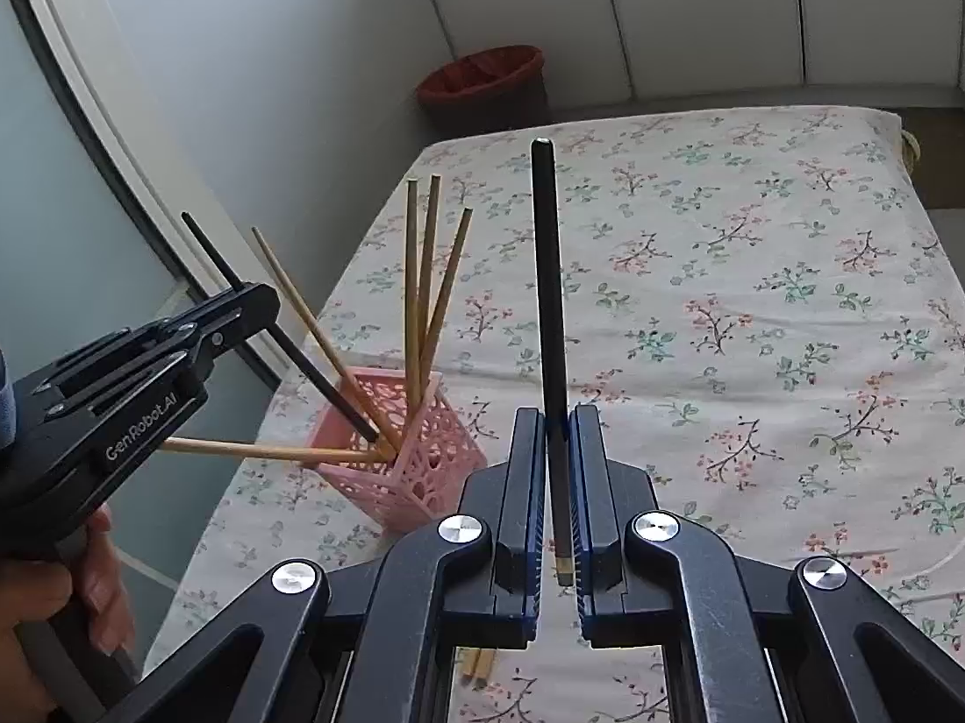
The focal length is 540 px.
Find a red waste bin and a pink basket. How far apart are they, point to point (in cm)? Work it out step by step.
Red waste bin: at (490, 89), depth ~ 92.9 cm
Pink basket: at (417, 489), depth ~ 29.3 cm
Difference across the image ~ 47.5 cm
Depth difference = 92.9 - 29.3 = 63.6 cm
Total distance = sqrt(difference across the image**2 + depth difference**2) = sqrt(47.5**2 + 63.6**2) = 79.4 cm
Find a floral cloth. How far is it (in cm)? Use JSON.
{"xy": [773, 343], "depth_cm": 37.8}
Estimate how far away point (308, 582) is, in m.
0.064
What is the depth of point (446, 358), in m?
0.451
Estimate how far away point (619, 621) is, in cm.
6.6
